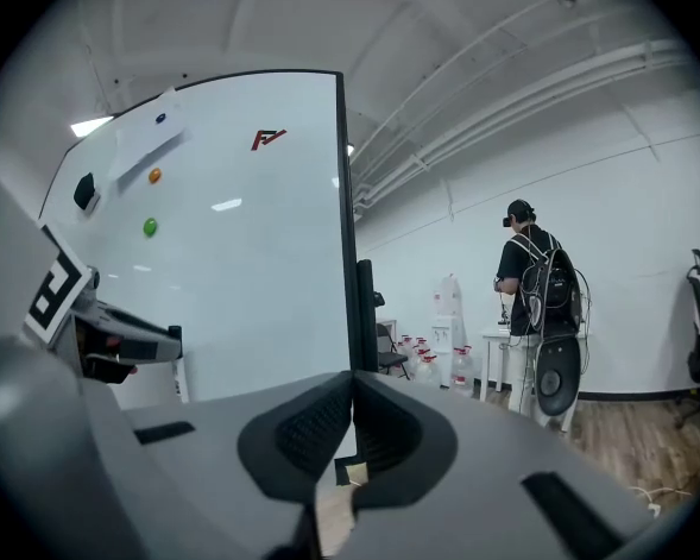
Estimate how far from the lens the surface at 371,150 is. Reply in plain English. About 2.59 metres from the camera.
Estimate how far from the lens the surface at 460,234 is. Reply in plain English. About 2.14 metres from the camera.
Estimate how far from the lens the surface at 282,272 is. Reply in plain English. About 0.25 metres from the camera.
